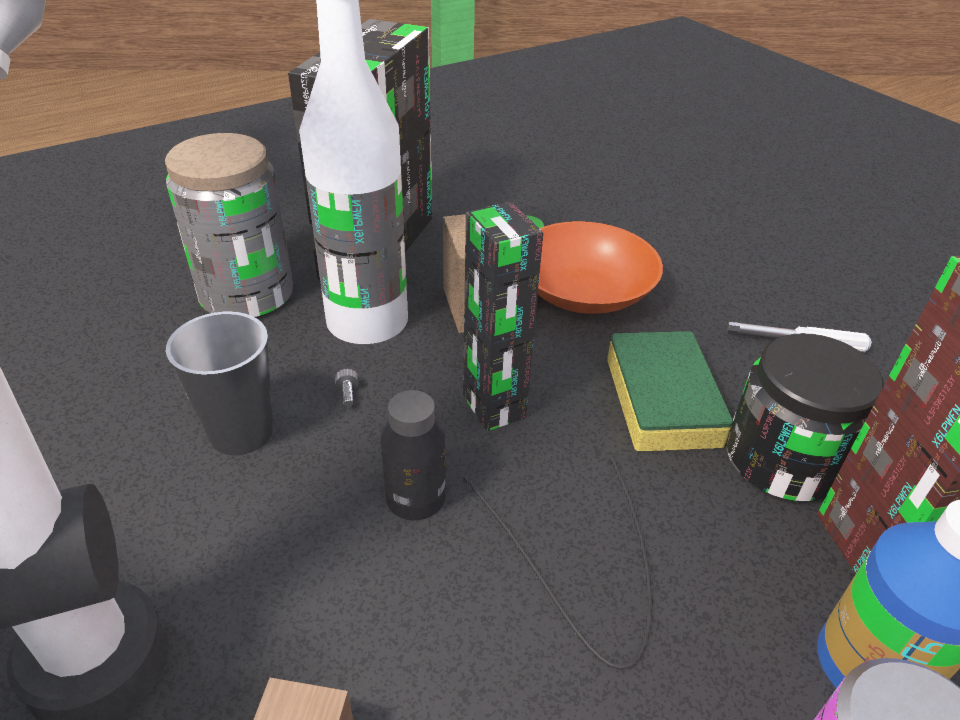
[INFO] closer: the sponge near (667,392) or the jar near (801,414): jar
[INFO] the bolt near (347,384)/the bottle near (413,457) farther from lens: bolt
[INFO] sensor-to-pixel (442,98) distance (cm): 109.6
[INFO] the jar near (801,414) ↔ the bottle near (413,457) distance (cm): 26.0
